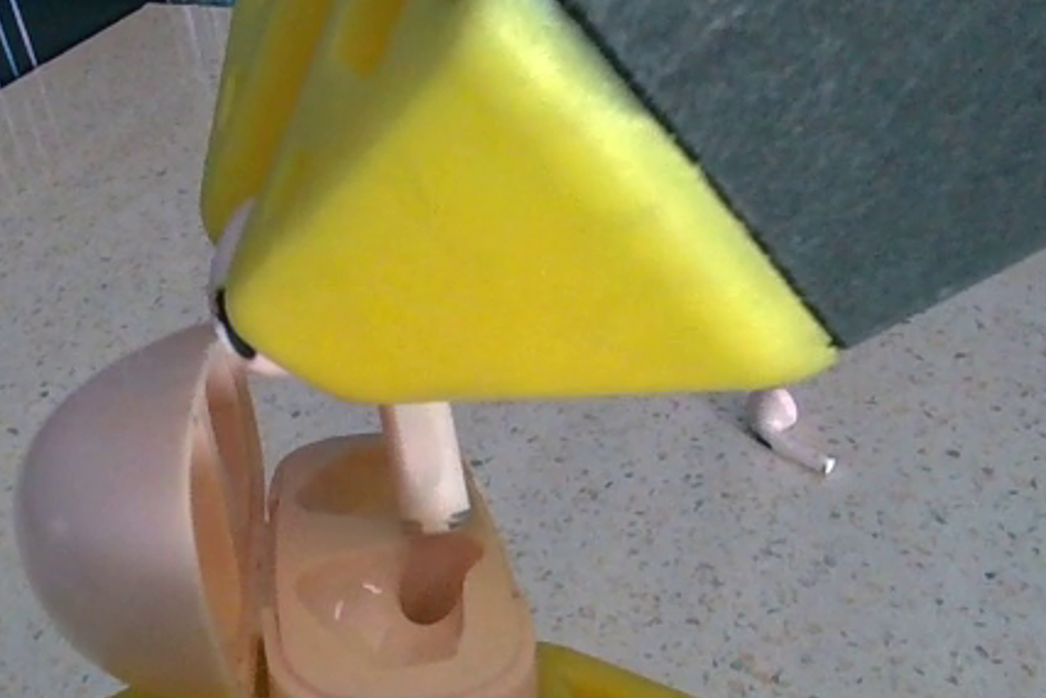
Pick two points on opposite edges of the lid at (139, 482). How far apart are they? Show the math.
Physical size: about 2.7 cm
Edges: (132, 685), (145, 348)
Apparent size = sqrt((145 - 132)^2 + (685 - 348)^2) = 337 px
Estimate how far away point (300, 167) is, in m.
0.063
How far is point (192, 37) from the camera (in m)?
0.662
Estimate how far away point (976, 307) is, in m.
0.340
